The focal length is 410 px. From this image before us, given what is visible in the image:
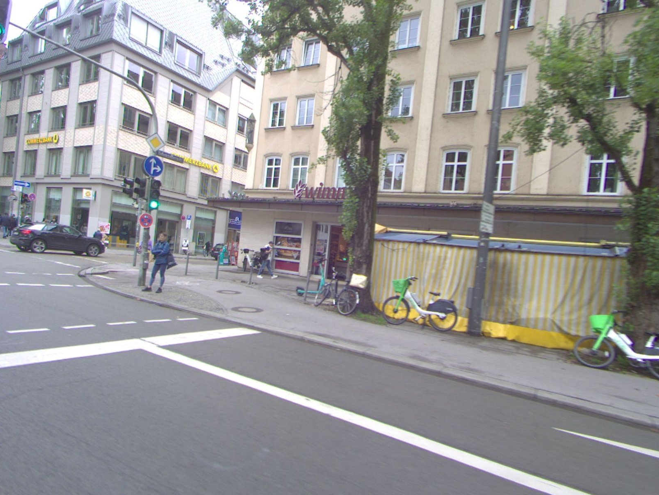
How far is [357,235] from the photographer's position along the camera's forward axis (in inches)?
432

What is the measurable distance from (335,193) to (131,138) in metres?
21.7

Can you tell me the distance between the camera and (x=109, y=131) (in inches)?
1197

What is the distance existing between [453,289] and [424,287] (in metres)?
0.81

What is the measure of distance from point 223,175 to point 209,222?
4.66 m

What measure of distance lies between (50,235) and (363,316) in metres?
17.9

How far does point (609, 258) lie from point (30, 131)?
44875mm

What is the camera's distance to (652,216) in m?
7.62

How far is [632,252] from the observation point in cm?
803

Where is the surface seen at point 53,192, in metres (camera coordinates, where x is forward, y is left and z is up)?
(34.63, 23.51, 4.52)

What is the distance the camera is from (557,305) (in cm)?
883

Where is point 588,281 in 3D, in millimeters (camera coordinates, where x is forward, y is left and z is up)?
(8800, -5598, -717)

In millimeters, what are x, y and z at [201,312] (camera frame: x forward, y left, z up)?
(9218, 2927, -1414)

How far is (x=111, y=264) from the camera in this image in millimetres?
19334

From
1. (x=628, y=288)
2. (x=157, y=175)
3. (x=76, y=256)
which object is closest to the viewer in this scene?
(x=628, y=288)

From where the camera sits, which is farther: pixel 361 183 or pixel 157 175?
pixel 157 175

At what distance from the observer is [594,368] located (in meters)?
7.31

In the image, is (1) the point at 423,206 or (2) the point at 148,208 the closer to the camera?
(1) the point at 423,206

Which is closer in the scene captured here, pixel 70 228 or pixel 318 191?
pixel 318 191

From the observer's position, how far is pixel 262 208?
66.1 feet

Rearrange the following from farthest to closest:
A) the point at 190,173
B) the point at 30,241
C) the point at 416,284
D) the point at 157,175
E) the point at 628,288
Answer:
the point at 190,173
the point at 30,241
the point at 157,175
the point at 416,284
the point at 628,288

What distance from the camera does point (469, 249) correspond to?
10.2 m

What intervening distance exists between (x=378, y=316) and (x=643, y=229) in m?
5.91
